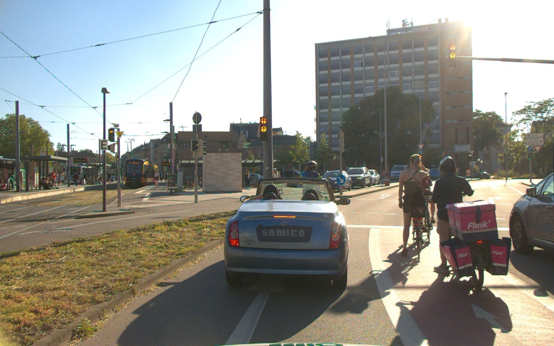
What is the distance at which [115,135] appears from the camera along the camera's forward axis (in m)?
21.6

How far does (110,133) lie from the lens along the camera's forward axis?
726 inches

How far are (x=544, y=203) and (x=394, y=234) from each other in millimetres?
3916

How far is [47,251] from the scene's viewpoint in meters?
8.05

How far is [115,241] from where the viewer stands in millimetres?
8870

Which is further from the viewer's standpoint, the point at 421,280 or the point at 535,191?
the point at 535,191

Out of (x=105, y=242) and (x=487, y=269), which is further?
(x=105, y=242)

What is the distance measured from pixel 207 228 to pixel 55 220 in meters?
7.93

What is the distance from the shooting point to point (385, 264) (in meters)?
7.82

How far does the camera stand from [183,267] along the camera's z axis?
7.26 m

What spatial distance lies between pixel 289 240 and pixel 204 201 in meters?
20.1

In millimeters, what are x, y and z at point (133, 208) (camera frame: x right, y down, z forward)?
(-6609, 1642, 20839)

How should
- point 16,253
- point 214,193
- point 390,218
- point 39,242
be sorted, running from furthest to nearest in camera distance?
1. point 214,193
2. point 390,218
3. point 39,242
4. point 16,253

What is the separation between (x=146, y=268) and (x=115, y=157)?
16.0 metres

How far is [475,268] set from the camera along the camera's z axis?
239 inches

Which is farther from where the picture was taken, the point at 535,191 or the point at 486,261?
the point at 535,191

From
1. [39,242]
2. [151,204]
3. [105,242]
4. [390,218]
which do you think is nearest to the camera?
[105,242]

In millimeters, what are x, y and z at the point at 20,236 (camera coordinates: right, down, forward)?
(-6714, 1629, 11991)

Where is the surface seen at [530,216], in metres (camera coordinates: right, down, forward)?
(4.61, 0.82, 8.63)

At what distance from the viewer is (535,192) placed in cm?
840

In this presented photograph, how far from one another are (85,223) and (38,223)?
75.9 inches

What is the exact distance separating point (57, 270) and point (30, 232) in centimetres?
708

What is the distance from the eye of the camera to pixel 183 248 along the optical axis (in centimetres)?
838
